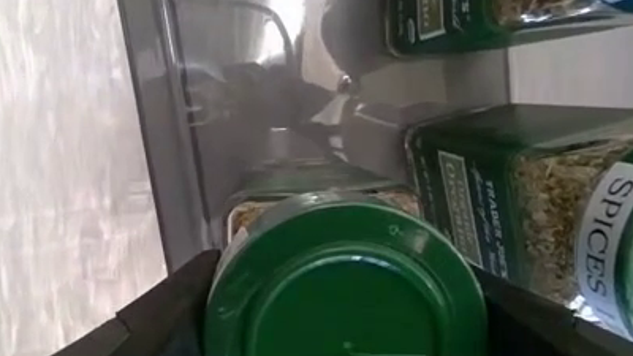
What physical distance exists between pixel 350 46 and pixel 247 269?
130 mm

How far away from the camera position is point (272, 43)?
184mm

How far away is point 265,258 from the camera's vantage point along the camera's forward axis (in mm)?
77

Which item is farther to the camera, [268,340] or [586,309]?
[586,309]

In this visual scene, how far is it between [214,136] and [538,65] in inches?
4.97

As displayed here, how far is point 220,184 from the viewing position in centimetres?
18.8

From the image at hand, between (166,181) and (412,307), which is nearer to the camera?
(412,307)

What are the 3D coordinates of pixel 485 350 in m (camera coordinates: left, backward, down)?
(-0.027, -0.082, 0.027)

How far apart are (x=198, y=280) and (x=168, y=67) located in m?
0.112

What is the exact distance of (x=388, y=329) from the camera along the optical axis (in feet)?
0.259

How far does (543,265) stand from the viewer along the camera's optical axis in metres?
0.118

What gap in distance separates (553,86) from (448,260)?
15.1 centimetres

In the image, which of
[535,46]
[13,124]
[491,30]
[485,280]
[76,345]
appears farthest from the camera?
[535,46]

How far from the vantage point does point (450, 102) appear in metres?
0.198

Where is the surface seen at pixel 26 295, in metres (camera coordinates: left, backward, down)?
(0.109, -0.182, 0.044)

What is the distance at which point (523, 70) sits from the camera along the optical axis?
20.1 centimetres

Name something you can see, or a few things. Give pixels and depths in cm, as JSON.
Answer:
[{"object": "green-lidded jar", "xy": [345, 334], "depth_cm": 7.8}]

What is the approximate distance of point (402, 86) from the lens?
0.637ft
